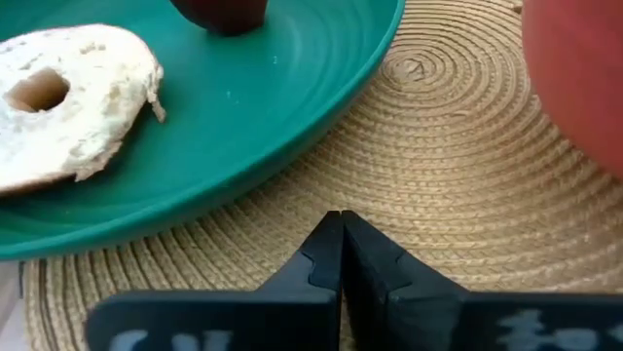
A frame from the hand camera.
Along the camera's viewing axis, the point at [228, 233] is 11.1 cm out.
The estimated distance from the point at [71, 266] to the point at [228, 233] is 5.8 cm.
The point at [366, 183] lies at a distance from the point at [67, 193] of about 11.5 cm.
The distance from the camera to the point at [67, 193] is 12.2 cm.
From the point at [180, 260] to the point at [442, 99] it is 12.1 cm.
